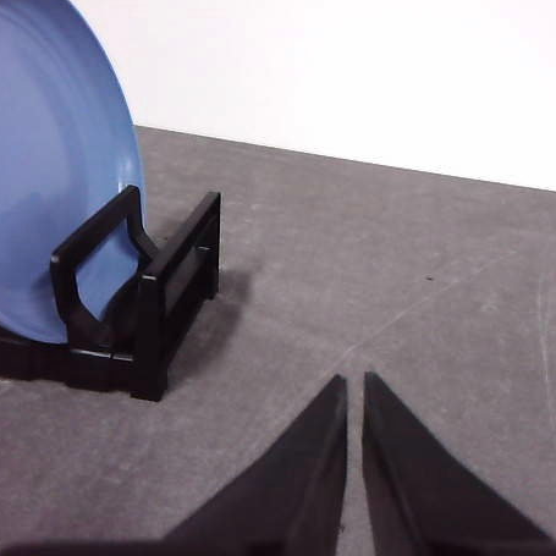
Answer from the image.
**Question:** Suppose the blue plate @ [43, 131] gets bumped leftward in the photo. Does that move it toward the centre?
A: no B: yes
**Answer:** A

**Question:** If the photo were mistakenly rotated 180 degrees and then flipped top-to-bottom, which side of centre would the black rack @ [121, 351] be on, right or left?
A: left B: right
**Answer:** B

